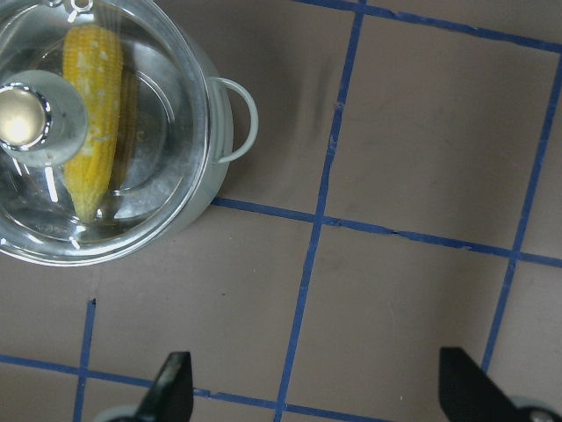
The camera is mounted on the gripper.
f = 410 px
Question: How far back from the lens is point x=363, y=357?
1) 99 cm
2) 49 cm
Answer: 2)

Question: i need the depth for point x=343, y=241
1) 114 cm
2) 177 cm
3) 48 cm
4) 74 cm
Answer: 3)

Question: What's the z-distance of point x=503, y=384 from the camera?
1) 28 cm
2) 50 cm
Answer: 2)

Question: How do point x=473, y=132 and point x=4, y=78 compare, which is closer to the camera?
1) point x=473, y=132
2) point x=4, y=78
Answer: 2)

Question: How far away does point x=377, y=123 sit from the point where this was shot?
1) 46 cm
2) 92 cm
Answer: 1)

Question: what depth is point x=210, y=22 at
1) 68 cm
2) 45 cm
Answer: 2)

